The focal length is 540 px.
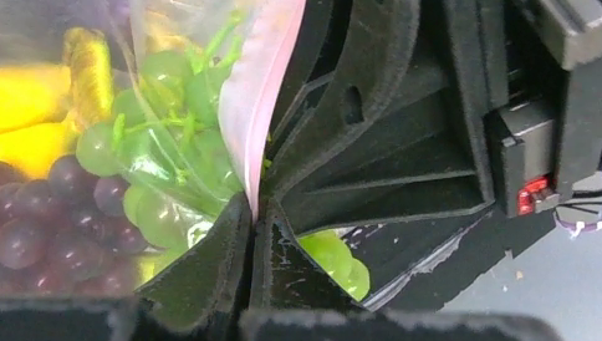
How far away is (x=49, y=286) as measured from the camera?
0.22 m

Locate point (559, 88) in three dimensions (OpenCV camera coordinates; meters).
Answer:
(0.052, -0.017, 0.110)

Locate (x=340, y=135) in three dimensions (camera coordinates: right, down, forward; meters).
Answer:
(0.009, -0.008, 0.125)

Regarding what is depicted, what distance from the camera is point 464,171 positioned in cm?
14.4

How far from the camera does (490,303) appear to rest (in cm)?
54.2

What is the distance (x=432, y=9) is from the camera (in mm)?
95

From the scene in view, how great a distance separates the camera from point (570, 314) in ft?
1.97

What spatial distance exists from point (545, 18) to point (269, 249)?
62 mm

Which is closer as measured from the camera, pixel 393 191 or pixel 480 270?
pixel 393 191

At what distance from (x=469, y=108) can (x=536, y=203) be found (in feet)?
0.15

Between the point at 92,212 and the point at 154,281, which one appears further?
the point at 92,212

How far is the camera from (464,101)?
114 mm

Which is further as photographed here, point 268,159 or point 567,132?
point 268,159

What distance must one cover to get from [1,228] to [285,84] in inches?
5.94

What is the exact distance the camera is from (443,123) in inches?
5.75

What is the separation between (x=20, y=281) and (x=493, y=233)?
435 mm

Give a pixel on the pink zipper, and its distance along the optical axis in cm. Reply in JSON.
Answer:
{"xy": [270, 71], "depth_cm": 14.9}

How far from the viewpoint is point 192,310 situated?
7.5 centimetres
